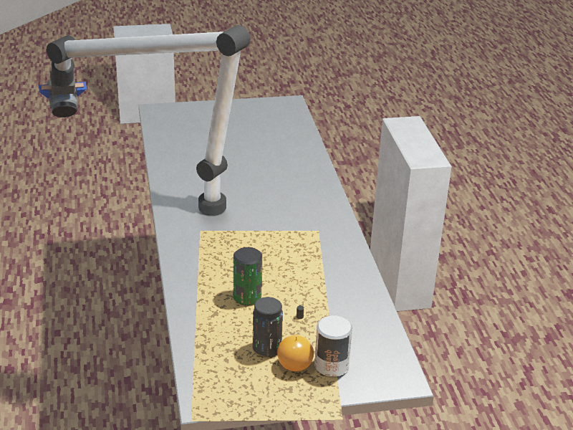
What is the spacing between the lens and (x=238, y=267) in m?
2.204

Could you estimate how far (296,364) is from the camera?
80.48 inches

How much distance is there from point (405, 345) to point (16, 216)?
2286 millimetres

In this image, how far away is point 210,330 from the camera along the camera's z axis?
2.185 m

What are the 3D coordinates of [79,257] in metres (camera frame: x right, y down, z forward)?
(-0.784, 0.162, 3.773)

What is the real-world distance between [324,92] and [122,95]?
1.042 meters

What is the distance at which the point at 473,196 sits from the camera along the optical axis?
4230 mm

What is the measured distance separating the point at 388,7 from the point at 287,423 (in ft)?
11.557

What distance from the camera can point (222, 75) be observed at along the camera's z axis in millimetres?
2333

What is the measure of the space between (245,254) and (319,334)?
293mm

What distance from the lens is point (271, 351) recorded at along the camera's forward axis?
2.104m

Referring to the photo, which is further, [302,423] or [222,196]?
[302,423]

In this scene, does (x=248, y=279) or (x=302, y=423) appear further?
(x=302, y=423)

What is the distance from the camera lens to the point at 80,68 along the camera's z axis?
16.895ft

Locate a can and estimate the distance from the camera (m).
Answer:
(333,345), 2.020 m

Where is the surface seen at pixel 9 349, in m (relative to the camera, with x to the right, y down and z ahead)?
(-0.927, 0.450, 3.329)

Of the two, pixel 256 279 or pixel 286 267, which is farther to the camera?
pixel 286 267

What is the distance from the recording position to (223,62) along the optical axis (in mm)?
2314
